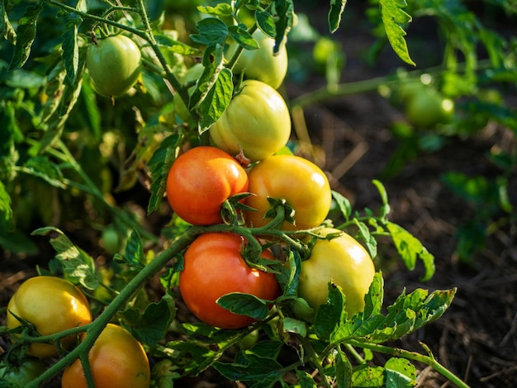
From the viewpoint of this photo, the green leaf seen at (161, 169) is 25.6 inches away.
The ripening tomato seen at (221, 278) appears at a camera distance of 24.0 inches.
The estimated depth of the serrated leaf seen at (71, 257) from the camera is 25.5 inches.
